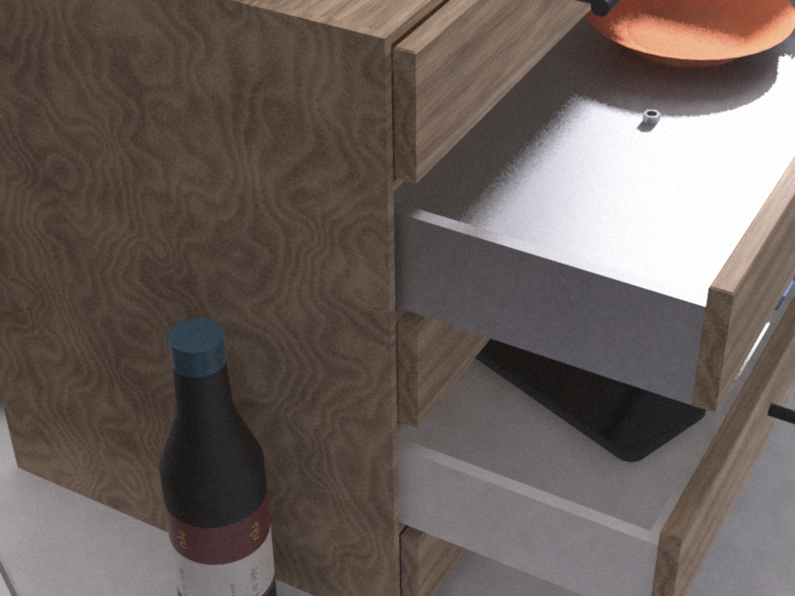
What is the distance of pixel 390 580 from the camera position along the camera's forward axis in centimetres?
88.9

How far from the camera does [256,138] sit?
29.21 inches

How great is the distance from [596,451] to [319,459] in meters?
0.178

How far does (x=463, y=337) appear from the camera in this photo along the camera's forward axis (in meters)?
0.836

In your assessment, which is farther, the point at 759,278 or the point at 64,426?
the point at 64,426

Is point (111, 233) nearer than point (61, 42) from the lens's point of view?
No

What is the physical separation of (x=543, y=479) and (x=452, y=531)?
2.97 inches

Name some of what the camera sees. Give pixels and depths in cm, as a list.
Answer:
- plate (696,29): 100.6 cm

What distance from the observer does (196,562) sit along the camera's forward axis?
2.787 ft

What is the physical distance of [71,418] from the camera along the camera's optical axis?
968 millimetres

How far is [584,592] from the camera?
823mm

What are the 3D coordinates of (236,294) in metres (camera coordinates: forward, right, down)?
(0.816, -0.090, -0.002)

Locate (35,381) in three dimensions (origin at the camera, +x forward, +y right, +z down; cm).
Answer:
(96.5, -23.8, 5.5)

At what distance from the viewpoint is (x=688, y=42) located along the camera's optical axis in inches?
38.99

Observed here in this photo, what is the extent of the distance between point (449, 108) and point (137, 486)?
38.5 centimetres

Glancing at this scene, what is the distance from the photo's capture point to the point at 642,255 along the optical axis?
802 millimetres

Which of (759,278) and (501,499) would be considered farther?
(501,499)

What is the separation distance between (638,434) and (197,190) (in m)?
0.320
